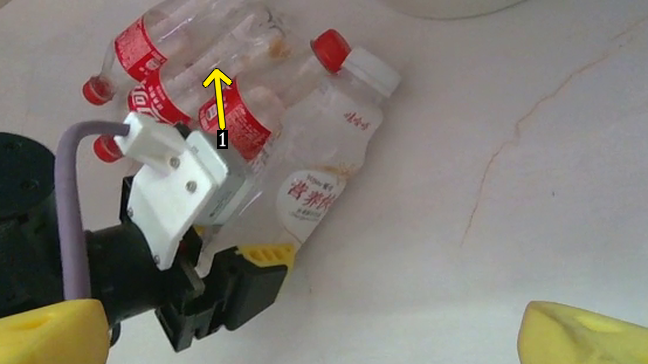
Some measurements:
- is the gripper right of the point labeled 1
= yes
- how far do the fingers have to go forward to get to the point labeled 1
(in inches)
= 12.6
